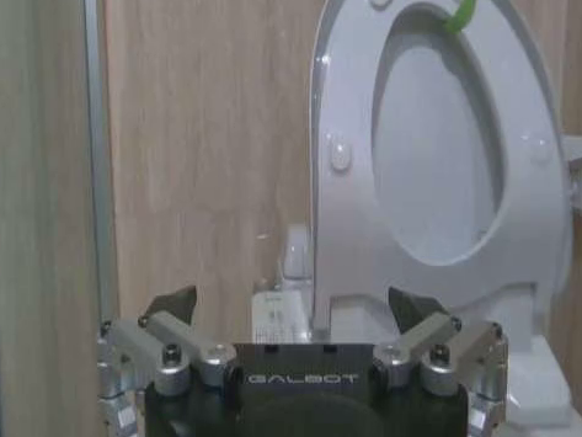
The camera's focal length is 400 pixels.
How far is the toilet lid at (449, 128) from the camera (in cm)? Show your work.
True span: about 37.2 cm
Edges: (312, 131), (557, 126)
Apparent span = sqrt((557 - 312)^2 + (131 - 126)^2) = 245 px
Depth = focal length * true span / apparent span = 400 * 37.2 / 245 = 60.7 cm
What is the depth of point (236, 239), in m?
0.93
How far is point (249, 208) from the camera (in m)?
0.92
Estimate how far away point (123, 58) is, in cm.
88.0
